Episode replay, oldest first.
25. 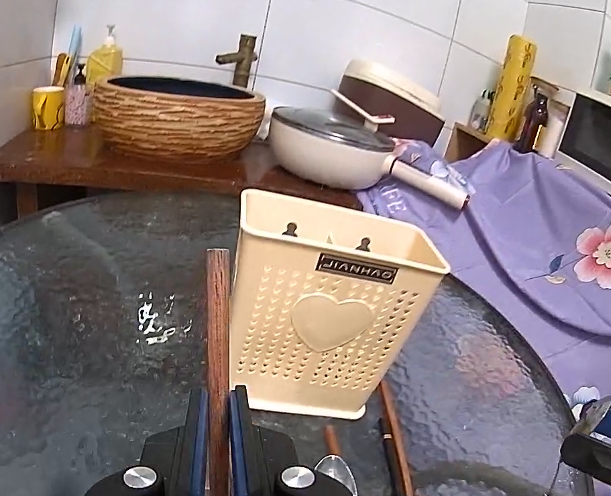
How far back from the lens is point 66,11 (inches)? about 34.3 inches
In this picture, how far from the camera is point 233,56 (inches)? about 38.0 inches
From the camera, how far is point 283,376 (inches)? about 11.9 inches
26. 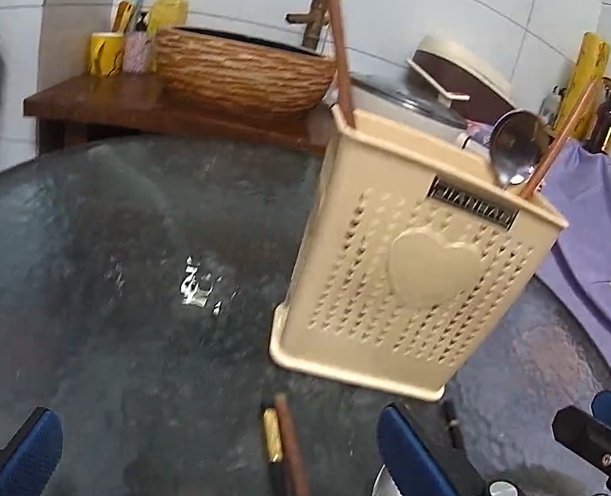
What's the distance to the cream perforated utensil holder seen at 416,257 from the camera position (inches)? about 8.4 inches
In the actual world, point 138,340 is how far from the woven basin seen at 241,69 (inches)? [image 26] about 22.4 inches
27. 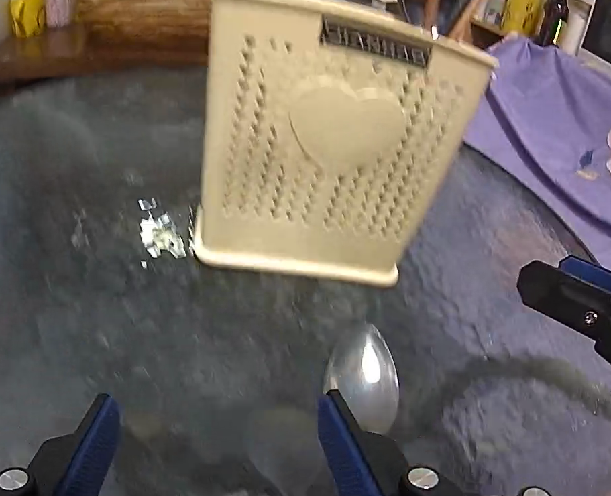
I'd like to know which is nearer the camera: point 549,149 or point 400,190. point 400,190
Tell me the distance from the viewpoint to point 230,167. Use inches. about 8.0 inches
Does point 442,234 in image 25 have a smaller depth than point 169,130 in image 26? no
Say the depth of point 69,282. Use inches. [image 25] about 15.1 inches
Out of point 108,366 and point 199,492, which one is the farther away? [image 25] point 108,366
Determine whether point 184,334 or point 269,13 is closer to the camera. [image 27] point 269,13
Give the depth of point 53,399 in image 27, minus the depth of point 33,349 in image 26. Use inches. -2.1 inches
